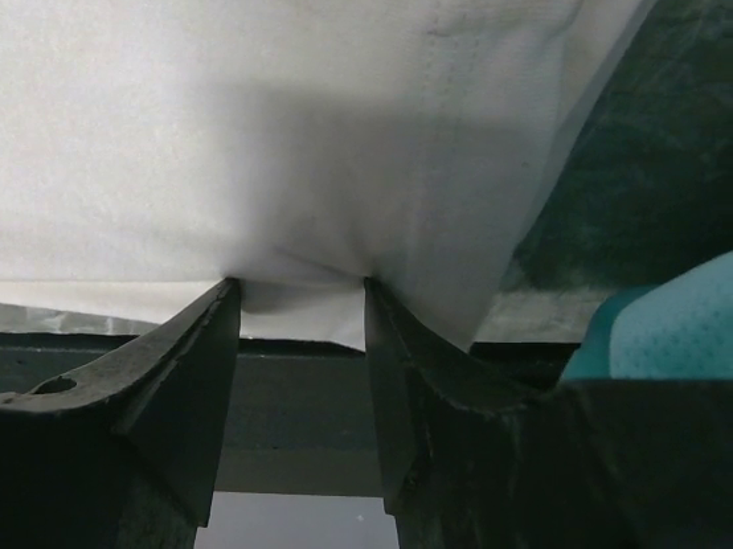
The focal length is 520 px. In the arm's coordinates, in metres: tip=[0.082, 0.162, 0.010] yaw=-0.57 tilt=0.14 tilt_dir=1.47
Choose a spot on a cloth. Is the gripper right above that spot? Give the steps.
Cloth: at (146, 106)
Where the gripper would land: (302, 291)
Offset right in the image ≈ -0.032 m
Offset up in the image ≈ 0.058 m
Image right, in the arm's axes = (cos(yaw), sin(yaw)) = (cos(-0.57), sin(-0.57)) = (0.842, -0.540)
Image up, in the arm's axes = (-sin(yaw), cos(yaw)) = (0.540, 0.842)
Move = offset right · image right + offset up · image up = -0.032 · (0.842, -0.540) + 0.058 · (0.540, 0.842) = (0.004, 0.066) m
Target = tip + move = (0.082, 0.162) + (0.004, 0.066) = (0.086, 0.228) m
Length of the move = √(0.004² + 0.066²) = 0.066 m
Lined up (within 0.02 m)? 0.066 ≥ 0.02, so no
